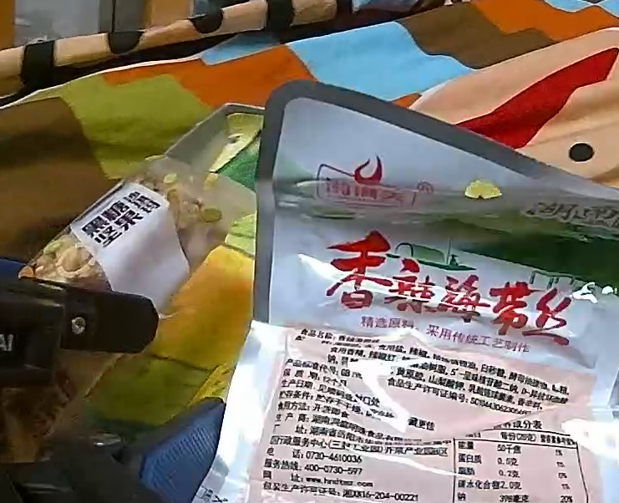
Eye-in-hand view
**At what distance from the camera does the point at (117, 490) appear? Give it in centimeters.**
I'd say 7.8 centimeters.

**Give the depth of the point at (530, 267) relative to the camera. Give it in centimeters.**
Somewhere near 12.8 centimeters.

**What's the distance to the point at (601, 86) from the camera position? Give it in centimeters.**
Roughly 35.3 centimeters.

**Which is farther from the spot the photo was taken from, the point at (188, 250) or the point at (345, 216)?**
I think the point at (188, 250).

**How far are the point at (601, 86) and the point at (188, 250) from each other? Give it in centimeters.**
approx 27.9 centimeters

